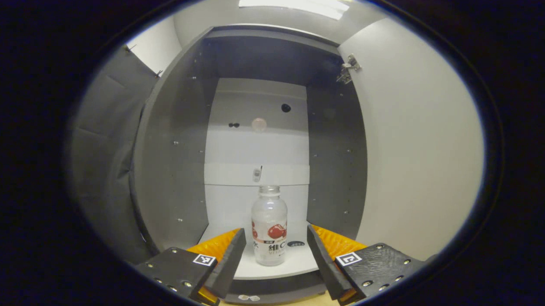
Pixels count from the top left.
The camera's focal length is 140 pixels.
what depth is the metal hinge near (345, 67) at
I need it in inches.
9.7in
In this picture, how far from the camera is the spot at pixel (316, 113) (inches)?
17.9in
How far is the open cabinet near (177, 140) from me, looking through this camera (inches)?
8.8in
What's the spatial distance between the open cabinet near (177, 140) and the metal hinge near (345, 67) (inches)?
16.6in
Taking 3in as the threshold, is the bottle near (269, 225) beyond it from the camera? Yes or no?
yes
